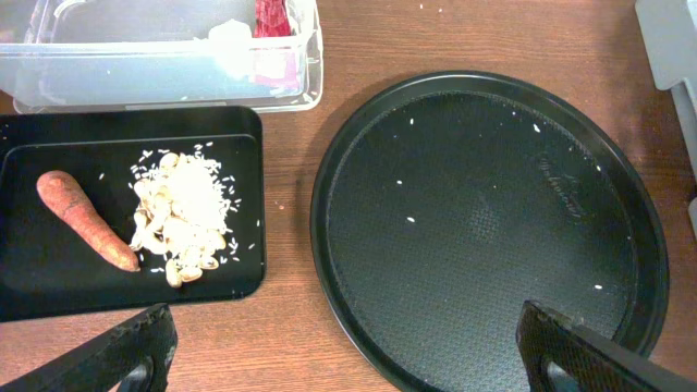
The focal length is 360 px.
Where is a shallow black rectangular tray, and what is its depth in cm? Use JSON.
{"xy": [59, 281], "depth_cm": 31.6}
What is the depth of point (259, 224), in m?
0.350
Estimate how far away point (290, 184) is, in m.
0.369
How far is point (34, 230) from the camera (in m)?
0.329
